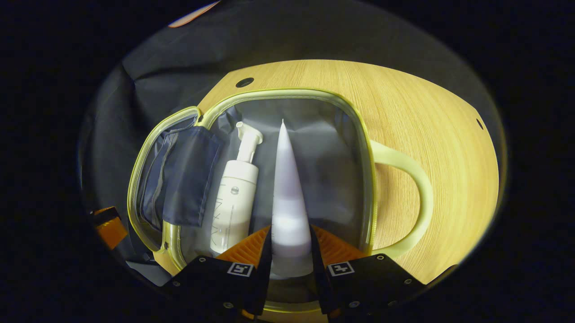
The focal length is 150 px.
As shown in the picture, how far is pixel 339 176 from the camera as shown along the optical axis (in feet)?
0.63

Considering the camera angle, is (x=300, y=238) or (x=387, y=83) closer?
(x=300, y=238)

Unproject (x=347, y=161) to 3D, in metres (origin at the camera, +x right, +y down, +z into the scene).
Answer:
(0.088, -0.023, 0.193)

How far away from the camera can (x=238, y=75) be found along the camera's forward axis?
0.38m

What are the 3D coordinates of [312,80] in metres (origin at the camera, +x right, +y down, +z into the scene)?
(0.065, -0.255, 0.279)

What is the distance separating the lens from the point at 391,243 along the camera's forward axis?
150 millimetres

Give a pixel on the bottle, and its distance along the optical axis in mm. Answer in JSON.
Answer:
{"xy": [233, 193], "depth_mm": 172}

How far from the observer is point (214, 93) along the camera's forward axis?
0.37 meters

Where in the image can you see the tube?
[287,188]

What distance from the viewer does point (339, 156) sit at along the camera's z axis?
0.20 m

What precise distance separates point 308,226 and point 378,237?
0.12m

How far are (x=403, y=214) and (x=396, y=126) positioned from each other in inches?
6.90

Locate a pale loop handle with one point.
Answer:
(419, 184)

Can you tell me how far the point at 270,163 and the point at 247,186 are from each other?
0.06 m

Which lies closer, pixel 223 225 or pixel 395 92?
pixel 223 225

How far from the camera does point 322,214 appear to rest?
0.588ft

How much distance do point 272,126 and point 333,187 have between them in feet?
0.48

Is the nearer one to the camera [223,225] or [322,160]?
[223,225]

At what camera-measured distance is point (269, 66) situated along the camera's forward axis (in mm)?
349

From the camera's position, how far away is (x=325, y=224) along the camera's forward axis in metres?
0.17
